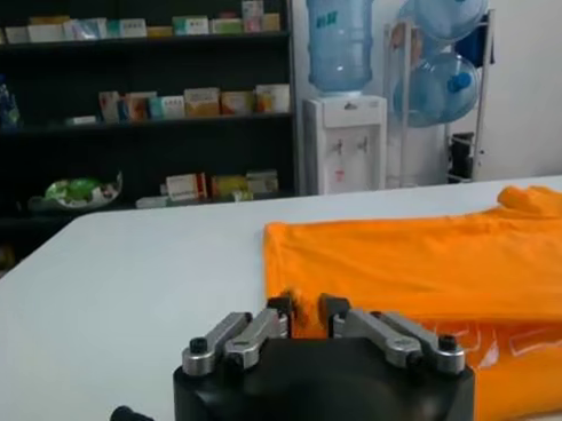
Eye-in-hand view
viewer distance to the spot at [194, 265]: 419 mm
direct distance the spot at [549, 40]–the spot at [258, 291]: 2150 mm
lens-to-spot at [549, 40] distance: 1795 mm
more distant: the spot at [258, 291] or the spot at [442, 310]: The spot at [258, 291]
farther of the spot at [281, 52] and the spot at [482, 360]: The spot at [281, 52]
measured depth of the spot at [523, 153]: 1976 mm
